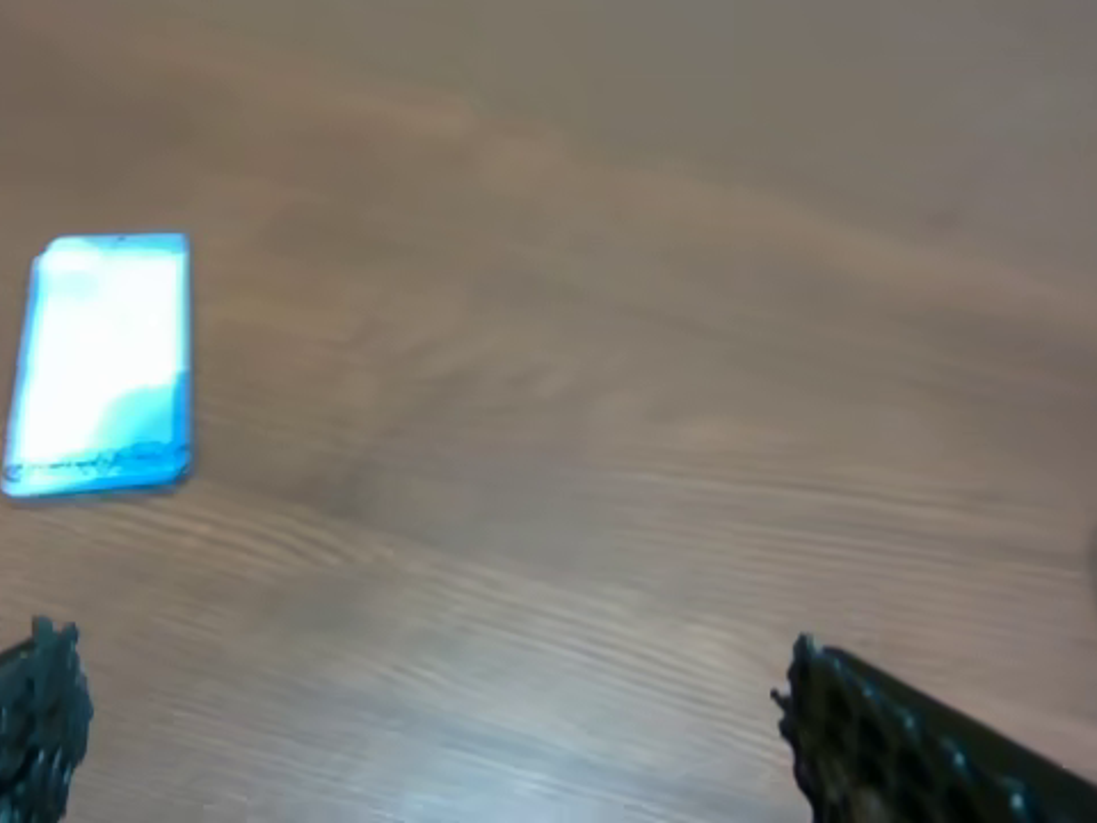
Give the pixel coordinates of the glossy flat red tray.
I don't see any glossy flat red tray in this image.
